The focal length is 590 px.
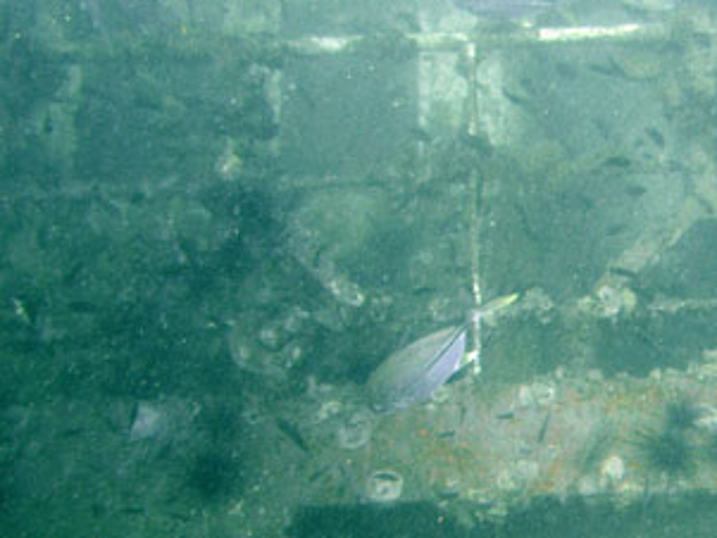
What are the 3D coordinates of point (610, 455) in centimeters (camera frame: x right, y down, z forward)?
(166, 123, 359)

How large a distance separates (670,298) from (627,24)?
2557 millimetres

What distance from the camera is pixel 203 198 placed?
483cm

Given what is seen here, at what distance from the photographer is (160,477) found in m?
4.26

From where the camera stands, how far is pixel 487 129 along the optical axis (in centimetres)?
487

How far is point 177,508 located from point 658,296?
358 cm

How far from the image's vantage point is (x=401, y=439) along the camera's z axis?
391cm

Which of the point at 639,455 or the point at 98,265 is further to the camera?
the point at 98,265

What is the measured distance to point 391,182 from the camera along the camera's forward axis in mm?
4699

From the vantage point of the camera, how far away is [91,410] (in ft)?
15.0

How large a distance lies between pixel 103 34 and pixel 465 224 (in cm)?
389

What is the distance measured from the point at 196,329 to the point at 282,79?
228cm

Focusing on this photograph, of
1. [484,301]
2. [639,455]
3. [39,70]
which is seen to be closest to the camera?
[639,455]

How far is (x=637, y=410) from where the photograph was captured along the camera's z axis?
363 cm

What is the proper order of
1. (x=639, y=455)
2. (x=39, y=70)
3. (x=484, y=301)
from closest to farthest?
(x=639, y=455) → (x=484, y=301) → (x=39, y=70)

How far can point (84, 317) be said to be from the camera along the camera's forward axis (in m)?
4.77

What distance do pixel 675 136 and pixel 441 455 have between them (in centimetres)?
316

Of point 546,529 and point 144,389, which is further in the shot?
point 144,389

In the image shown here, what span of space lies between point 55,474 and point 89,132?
2.70m

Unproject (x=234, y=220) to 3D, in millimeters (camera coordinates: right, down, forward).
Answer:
(-831, -345, 4692)

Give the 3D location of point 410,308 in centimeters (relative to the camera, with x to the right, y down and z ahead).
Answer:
(41, 29, 424)

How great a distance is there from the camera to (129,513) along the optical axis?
421 cm
